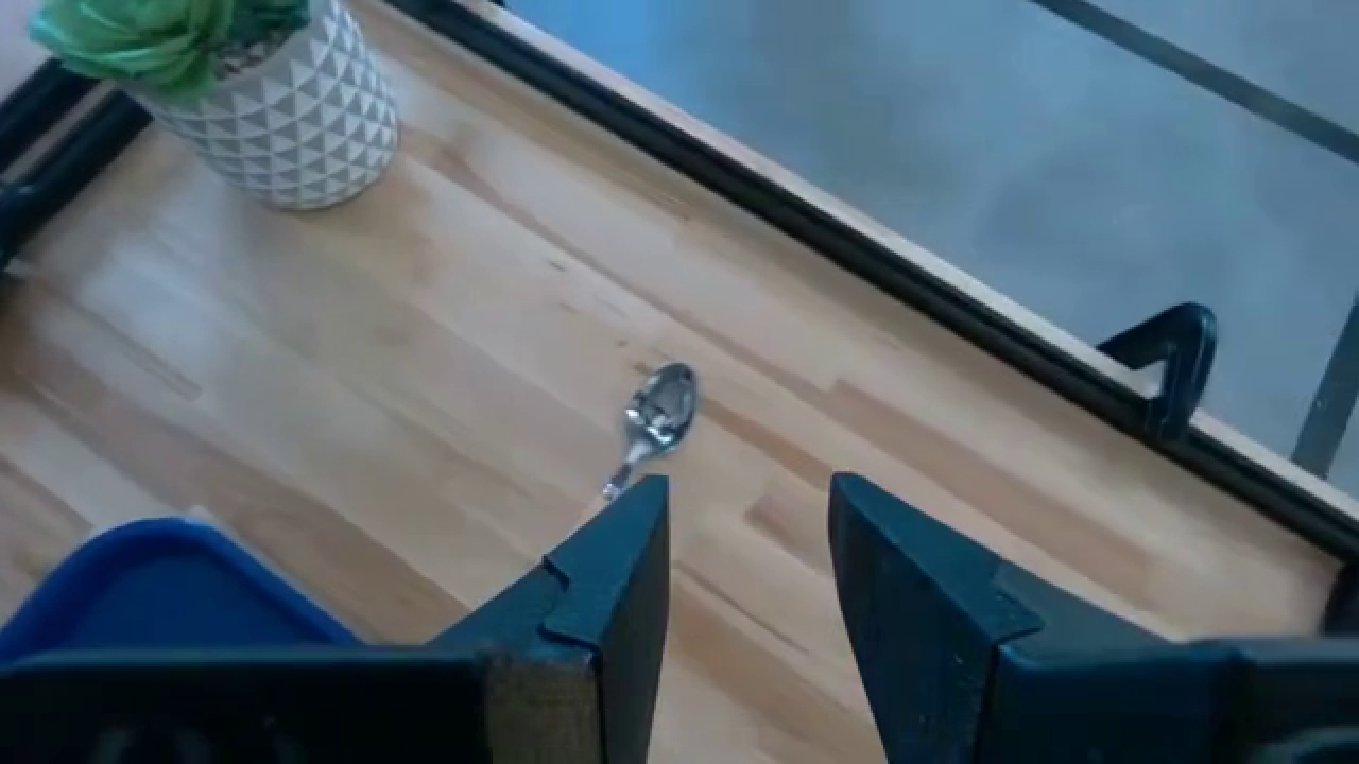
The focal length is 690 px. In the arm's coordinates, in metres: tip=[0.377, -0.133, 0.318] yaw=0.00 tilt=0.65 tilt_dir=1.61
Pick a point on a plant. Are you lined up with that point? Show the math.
Plant: at (149, 43)
Spot straight below the gripper: (725, 569)
Error right in the picture ≈ -0.288 m
Error up in the picture ≈ 0.250 m
Picture right, in the arm's axes = (cos(yaw), sin(yaw)) = (cos(0.00), sin(0.00)) = (1.000, 0.000)
Picture up, in the arm's axes = (-sin(yaw), cos(yaw)) = (0.000, 1.000)
Move = error right × picture right + error up × picture up = -0.288 × (1.000, 0.000) + 0.250 × (0.000, 1.000) = (-0.288, 0.250) m
Target = tip + move = (0.377, -0.133) + (-0.288, 0.250) = (0.089, 0.117) m
Length of the move = √((-0.288)² + 0.250²) = 0.381 m
Lined up (within 0.02 m)? 0.381 ≥ 0.02, so no
